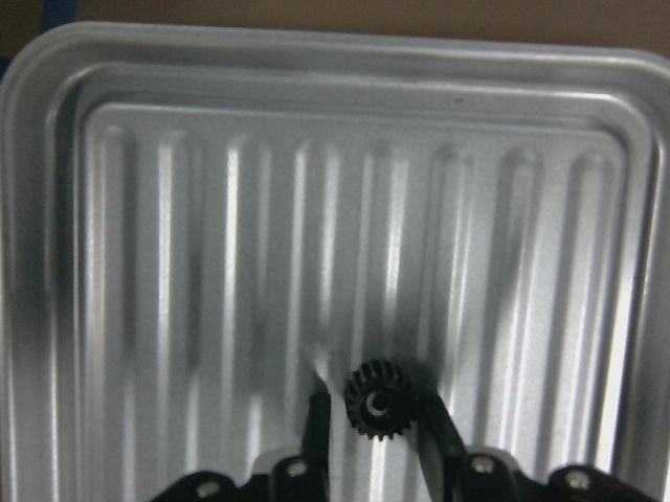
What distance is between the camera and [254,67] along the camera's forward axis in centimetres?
13.5

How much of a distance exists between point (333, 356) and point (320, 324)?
0.011 meters

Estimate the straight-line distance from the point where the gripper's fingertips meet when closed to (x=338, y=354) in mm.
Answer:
32

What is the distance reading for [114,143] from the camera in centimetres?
14.1

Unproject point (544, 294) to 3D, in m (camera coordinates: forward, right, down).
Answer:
(0.144, 0.061, 0.014)

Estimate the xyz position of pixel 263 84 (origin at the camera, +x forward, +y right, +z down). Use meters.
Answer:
(0.137, -0.022, -0.047)

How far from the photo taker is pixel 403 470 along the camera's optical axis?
153mm

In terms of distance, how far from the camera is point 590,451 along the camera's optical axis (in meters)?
0.150

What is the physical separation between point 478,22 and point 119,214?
0.118 m

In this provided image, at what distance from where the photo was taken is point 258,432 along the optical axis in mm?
151

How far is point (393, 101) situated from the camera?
0.451ft

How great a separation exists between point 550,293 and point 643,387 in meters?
0.042

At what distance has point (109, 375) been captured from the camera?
150mm

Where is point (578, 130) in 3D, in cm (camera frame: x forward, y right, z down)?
(13.9, 6.8, -3.4)

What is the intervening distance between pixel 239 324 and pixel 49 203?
6.5cm

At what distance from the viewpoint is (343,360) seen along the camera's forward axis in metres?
0.148

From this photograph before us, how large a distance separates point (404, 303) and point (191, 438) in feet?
0.259

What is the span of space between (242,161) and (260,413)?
77 millimetres

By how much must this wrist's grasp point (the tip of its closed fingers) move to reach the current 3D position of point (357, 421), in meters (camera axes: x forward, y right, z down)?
(-0.014, -0.006, -0.008)

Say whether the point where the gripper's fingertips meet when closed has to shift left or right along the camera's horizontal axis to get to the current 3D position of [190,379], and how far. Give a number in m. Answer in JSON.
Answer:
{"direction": "left", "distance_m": 0.057}

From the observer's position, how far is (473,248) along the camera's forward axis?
0.143 meters
